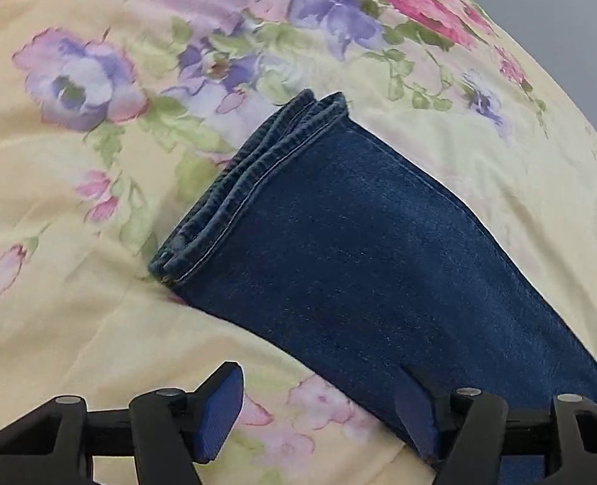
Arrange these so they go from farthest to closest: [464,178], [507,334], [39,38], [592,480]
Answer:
[464,178]
[507,334]
[39,38]
[592,480]

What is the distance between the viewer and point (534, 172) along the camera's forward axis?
0.439 m

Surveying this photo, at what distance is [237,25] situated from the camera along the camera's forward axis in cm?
31.0

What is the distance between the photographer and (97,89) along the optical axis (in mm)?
233

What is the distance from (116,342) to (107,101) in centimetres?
13.6

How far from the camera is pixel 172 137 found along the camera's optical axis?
0.255 m

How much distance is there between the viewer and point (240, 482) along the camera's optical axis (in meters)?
0.163

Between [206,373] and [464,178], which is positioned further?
[464,178]

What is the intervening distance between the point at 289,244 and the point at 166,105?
0.372ft

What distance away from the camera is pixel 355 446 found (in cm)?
19.6

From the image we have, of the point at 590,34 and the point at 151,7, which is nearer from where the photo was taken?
the point at 151,7

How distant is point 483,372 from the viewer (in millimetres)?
271

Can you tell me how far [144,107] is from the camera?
9.94 inches

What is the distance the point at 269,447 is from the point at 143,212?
0.126m

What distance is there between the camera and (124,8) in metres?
0.254

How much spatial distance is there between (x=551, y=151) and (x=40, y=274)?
539 millimetres

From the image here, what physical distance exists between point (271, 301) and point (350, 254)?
62 mm

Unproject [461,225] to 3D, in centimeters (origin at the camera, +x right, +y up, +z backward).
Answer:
(11.6, 1.3, -31.8)

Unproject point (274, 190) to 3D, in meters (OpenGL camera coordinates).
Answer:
(-0.014, 0.029, -0.258)

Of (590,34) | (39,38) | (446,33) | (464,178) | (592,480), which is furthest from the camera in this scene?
(590,34)

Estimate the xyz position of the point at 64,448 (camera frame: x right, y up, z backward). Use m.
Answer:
(-0.043, -0.037, -0.071)

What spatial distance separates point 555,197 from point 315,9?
1.021 ft
